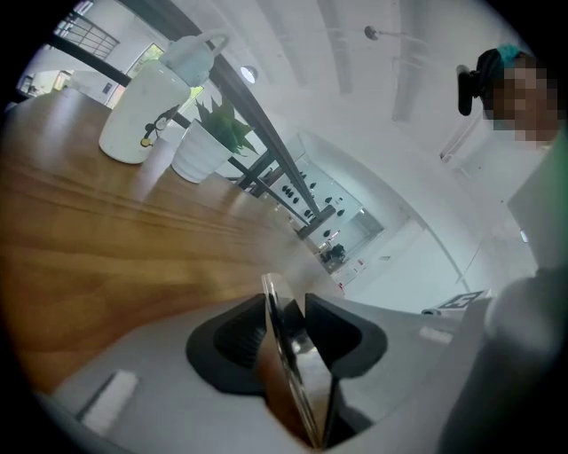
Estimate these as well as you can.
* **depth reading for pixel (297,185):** 1.0m
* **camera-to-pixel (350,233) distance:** 4.1m
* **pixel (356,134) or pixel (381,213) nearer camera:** Pixel (356,134)
